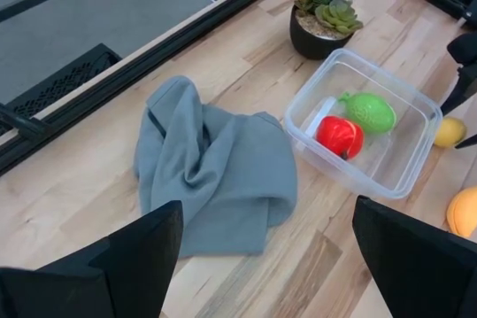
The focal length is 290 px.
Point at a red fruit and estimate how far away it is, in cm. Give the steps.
Position in the image: (340, 135)
Edge pixels: (319, 126), (361, 147)
Apparent span = √((361 - 319)² + (147 - 126)²) = 47 px
Actual span ≈ 6.1 cm
Depth = focal length × actual span / apparent span = 290 × 6.1 / 47 = 37.6 cm
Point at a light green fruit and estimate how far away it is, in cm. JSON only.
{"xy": [372, 113], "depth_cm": 39.2}
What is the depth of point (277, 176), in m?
0.326
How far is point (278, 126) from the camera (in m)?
0.357
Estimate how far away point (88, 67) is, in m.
0.718
